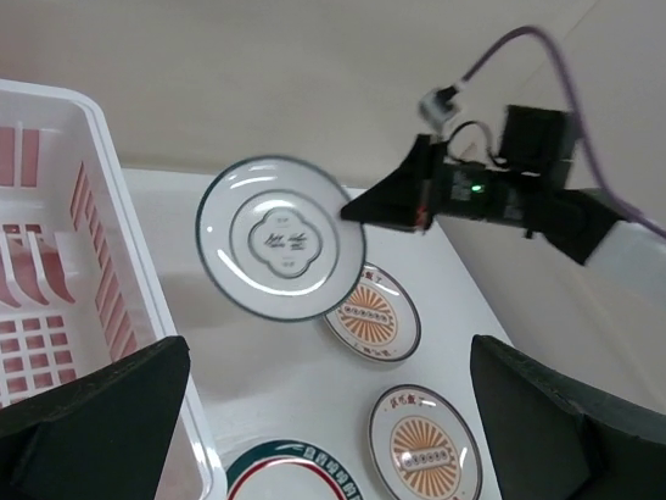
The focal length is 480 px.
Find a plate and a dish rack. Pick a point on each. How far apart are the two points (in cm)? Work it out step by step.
Plate: at (276, 249), depth ≈ 48.1 cm
Dish rack: at (57, 298), depth ≈ 46.3 cm
Gap across the image ≈ 21.9 cm
Depth gap = 48.1 - 46.3 = 1.8 cm
Distance = √(gap across the image² + depth gap²) = √(21.9² + 1.8²) = 22.0 cm
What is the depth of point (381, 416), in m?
0.60
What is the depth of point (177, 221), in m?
0.63
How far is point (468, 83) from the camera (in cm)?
79.3
